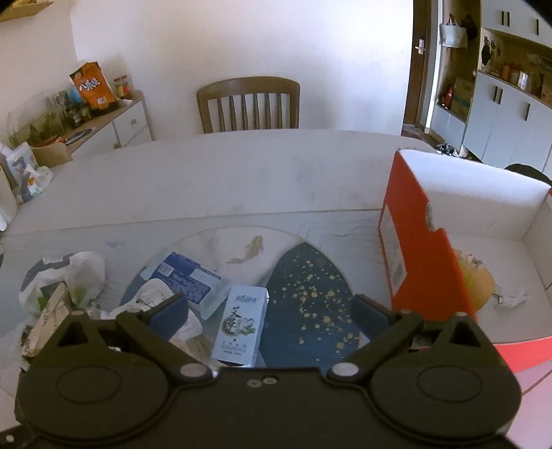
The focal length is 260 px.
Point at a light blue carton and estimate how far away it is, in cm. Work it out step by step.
Location: (240, 326)
Endpoints: (221, 320), (262, 329)
Size in pixels = sqrt((262 - 221)^2 + (329 - 320)^2) = 42 px
True size ≈ 3.3 cm
Depth = focal length * true size / size in pixels = 260 * 3.3 / 42 = 20.4 cm
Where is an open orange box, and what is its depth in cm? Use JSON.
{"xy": [424, 249], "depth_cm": 16.9}
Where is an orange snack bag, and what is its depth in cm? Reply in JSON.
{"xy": [91, 86], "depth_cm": 74.6}
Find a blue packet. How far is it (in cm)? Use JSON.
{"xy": [183, 276], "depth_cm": 25.0}
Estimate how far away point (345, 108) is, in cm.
109.3
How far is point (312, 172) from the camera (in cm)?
40.6
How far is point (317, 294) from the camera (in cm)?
24.6
